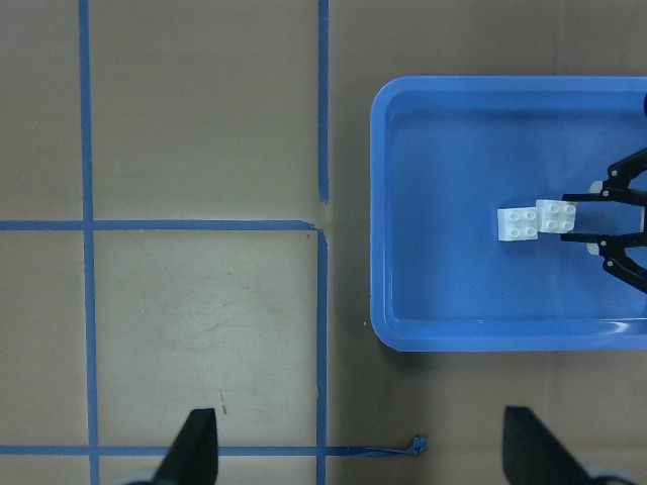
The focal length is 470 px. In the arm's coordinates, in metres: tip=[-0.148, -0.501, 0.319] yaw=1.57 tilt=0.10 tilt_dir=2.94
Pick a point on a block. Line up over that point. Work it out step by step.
Block: pixel (518, 222)
Where the gripper would land: (335, 294)
Gap right in the picture: about 0.181 m
Gap up in the picture: about 0.069 m
Picture right, in the arm's axes = (cos(yaw), sin(yaw)) = (cos(1.57), sin(1.57)) = (0.001, 1.000)
Picture up, in the arm's axes = (-sin(yaw), cos(yaw)) = (-1.000, 0.001)
Move = gap right * picture right + gap up * picture up = 0.181 * (0.001, 1.000) + 0.069 * (-1.000, 0.001) = (-0.069, 0.181) m
Target = tip + move = (-0.148, -0.501) + (-0.069, 0.181) = (-0.217, -0.320) m
Distance to move = sqrt((-0.069)^2 + 0.181^2) = 0.194 m
Lined up to begin with (within 0.02 m)? 0.194 >= 0.02, so no
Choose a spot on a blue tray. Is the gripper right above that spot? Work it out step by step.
Blue tray: pixel (466, 147)
Where the gripper would land: (335, 294)
Gap right in the picture: about 0.137 m
Gap up in the picture: about 0.148 m
Picture right, in the arm's axes = (cos(yaw), sin(yaw)) = (cos(1.57), sin(1.57)) = (0.001, 1.000)
Picture up, in the arm's axes = (-sin(yaw), cos(yaw)) = (-1.000, 0.001)
Move = gap right * picture right + gap up * picture up = 0.137 * (0.001, 1.000) + 0.148 * (-1.000, 0.001) = (-0.148, 0.137) m
Target = tip + move = (-0.148, -0.501) + (-0.148, 0.137) = (-0.296, -0.364) m
Distance to move = sqrt((-0.148)^2 + 0.137^2) = 0.202 m
Lined up (within 0.02 m)? 0.202 >= 0.02, so no
